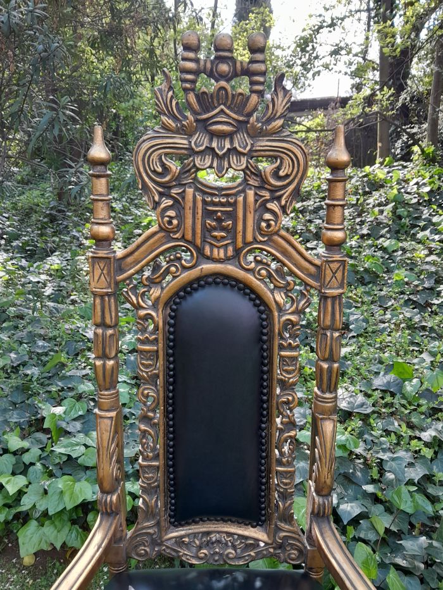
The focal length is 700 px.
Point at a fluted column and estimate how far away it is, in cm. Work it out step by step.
Position in the image: (328, 343)
Endpoints: (316, 577), (341, 125)
Span in pixels = √((341 − 316)² + (577 − 125)²) = 453 px
Real span ≈ 95.1 cm
Depth = focal length × real span / span in pixels = 700 × 95.1 / 453 = 147.0 cm
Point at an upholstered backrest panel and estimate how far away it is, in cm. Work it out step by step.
Position in the image: (217, 402)
Endpoints: (215, 518), (217, 277)
Span in pixels = √((217 − 215)² + (518 − 277)²) = 241 px
Real span ≈ 51.0 cm
Depth = focal length × real span / span in pixels = 700 × 51.0 / 241 = 148.1 cm
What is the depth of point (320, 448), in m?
1.492
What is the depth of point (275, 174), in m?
1.412
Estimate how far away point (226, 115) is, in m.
1.378
